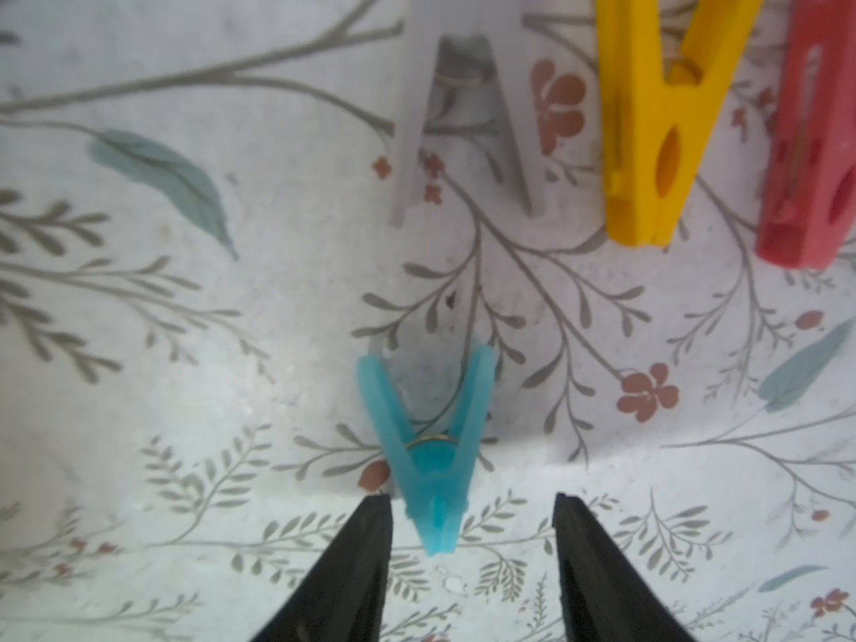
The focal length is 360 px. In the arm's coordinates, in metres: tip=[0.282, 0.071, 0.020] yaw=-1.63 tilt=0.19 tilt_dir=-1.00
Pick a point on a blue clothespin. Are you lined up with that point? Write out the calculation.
Blue clothespin: pixel (430, 460)
Spot straight below the gripper: (472, 515)
Gap right in the image ≈ -0.011 m
Gap up in the image ≈ 0.016 m
Image right, in the arm's axes = (cos(yaw), sin(yaw)) = (cos(-1.63), sin(-1.63)) = (-0.059, -0.998)
Image up, in the arm's axes = (-sin(yaw), cos(yaw)) = (0.998, -0.059)
Move = gap right × image right + gap up × image up = -0.011 × (-0.059, -0.998) + 0.016 × (0.998, -0.059) = (0.017, 0.010) m
Goal = tip + move = (0.282, 0.071) + (0.017, 0.010) = (0.299, 0.081) m
Length of the move = √(0.017² + 0.010²) = 0.01972 m
Lined up (within 0.02 m)? 0.01972 < 0.02, so yes
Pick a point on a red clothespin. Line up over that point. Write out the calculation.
Red clothespin: pixel (833, 148)
Spot straight below the gripper: (472, 515)
Gap right in the image ≈ 0.071 m
Gap up in the image ≈ 0.085 m
Image right, in the arm's axes = (cos(yaw), sin(yaw)) = (cos(-1.63), sin(-1.63)) = (-0.059, -0.998)
Image up, in the arm's axes = (-sin(yaw), cos(yaw)) = (0.998, -0.059)
Move = gap right × image right + gap up × image up = 0.071 × (-0.059, -0.998) + 0.085 × (0.998, -0.059) = (0.081, -0.076) m
Goal = tip + move = (0.282, 0.071) + (0.081, -0.076) = (0.363, -0.005) m
Length of the move = √(0.081² + (-0.076)²) = 0.111 m
Lined up before moving (within 0.02 m)? 0.111 ≥ 0.02, so no
